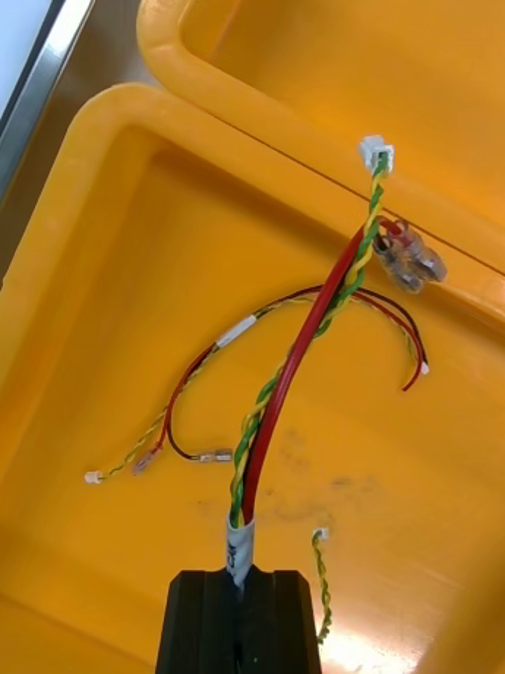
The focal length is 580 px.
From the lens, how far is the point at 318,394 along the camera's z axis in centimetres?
30.1

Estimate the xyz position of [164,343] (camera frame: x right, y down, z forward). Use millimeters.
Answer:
(-45, 3, 295)

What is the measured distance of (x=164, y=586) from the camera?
0.33 meters

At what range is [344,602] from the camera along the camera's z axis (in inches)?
13.12

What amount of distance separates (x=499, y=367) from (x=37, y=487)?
0.25 metres

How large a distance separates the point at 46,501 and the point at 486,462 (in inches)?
9.39

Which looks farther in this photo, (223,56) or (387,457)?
(387,457)

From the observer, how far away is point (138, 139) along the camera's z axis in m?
0.22

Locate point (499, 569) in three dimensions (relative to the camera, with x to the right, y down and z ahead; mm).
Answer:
(137, 128, 327)

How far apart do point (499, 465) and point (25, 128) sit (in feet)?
0.94

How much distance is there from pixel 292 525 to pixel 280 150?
0.671ft

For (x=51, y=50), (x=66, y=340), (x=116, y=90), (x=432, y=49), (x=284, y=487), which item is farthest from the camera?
(x=284, y=487)

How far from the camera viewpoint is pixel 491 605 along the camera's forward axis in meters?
0.33

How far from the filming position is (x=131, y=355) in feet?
0.97

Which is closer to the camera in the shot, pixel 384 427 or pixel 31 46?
pixel 31 46

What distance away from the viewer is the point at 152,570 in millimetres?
329

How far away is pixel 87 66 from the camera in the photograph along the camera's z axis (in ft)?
0.86

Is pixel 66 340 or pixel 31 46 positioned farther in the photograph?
pixel 66 340

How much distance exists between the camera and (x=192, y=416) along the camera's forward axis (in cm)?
30.5

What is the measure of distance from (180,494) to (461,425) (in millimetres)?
153

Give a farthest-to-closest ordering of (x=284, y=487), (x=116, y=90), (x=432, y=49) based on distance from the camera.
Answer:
(x=284, y=487)
(x=432, y=49)
(x=116, y=90)

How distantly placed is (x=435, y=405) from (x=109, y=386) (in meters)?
0.17

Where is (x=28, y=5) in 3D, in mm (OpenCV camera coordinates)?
(-103, -152, 254)
